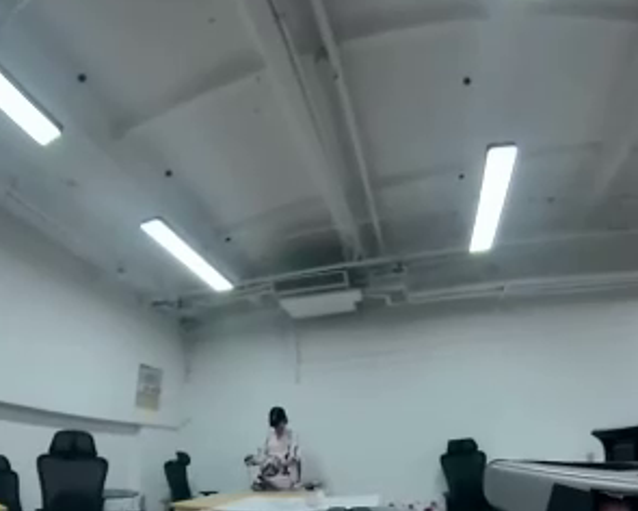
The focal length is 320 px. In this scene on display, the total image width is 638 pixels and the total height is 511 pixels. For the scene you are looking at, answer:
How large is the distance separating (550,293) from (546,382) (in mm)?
1072

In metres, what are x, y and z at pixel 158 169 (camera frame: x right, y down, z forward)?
(-1.420, -0.813, 2.890)

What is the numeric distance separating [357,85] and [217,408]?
4.025m

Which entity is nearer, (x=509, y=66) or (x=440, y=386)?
(x=509, y=66)

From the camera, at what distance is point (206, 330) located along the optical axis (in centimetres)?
472.6

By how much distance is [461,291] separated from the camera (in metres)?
3.465

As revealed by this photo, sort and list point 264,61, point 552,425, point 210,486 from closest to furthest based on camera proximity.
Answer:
point 264,61
point 552,425
point 210,486

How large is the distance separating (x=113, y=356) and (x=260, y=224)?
2.300 m

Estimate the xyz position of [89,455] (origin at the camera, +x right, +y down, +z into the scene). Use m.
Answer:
(-1.717, 1.332, 1.809)

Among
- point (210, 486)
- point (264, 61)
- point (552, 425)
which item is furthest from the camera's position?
point (210, 486)

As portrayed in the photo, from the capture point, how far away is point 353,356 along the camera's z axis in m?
3.920

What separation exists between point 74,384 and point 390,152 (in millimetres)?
3870

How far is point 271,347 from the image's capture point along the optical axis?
4289mm

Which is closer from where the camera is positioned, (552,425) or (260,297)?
(552,425)

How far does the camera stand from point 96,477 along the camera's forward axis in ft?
5.727

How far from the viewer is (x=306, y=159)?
2856 mm

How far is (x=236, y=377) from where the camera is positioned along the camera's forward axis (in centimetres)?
418.6

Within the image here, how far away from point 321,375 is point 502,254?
112.06 inches

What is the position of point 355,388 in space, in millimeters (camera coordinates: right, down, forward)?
(442, 1588, 3683)

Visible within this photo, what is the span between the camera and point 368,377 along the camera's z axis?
3716 mm

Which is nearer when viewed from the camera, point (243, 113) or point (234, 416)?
point (243, 113)

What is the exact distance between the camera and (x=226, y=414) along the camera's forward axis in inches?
154.89

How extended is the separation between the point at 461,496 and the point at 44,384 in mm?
4307
